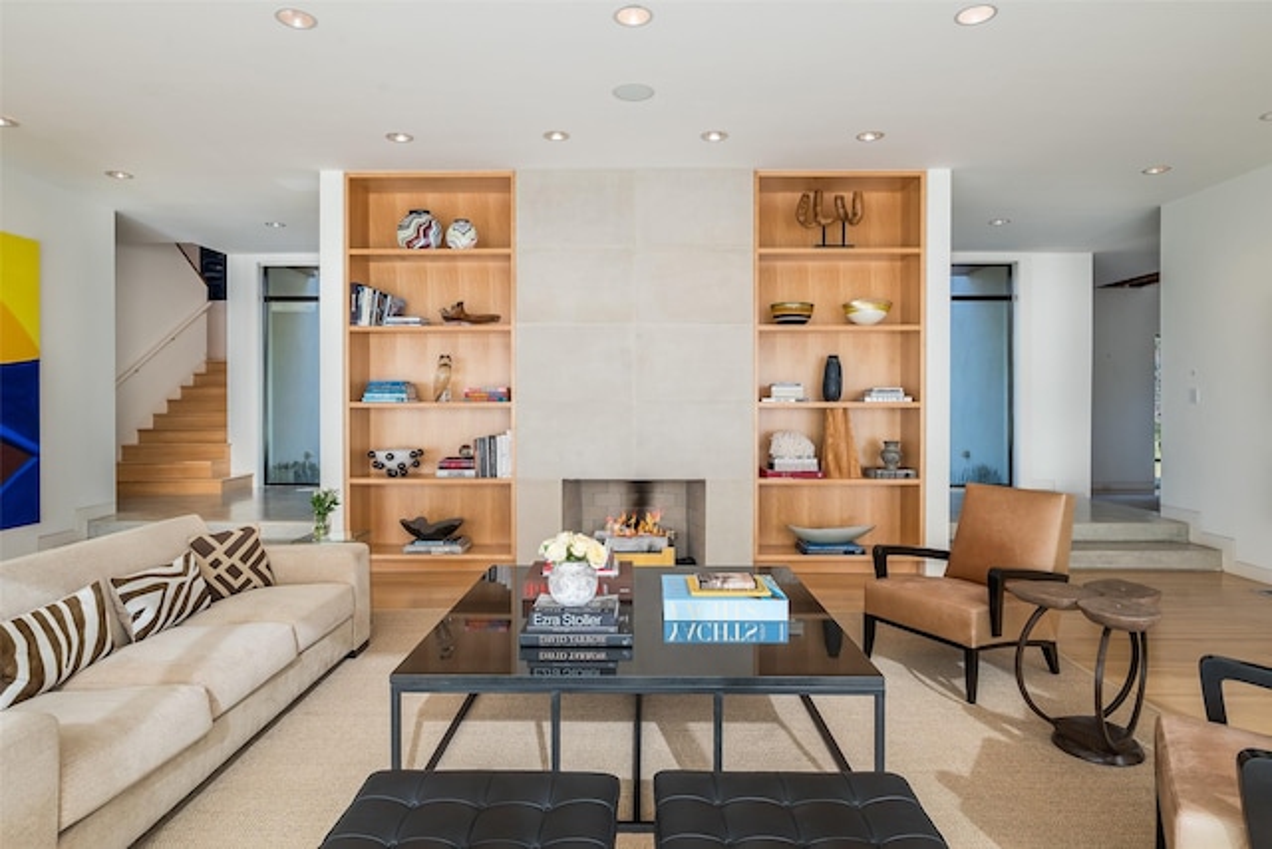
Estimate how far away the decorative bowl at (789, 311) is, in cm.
511.3
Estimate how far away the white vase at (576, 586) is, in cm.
255.5
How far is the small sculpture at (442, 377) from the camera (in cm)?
532.4
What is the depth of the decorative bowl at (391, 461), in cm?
526.6
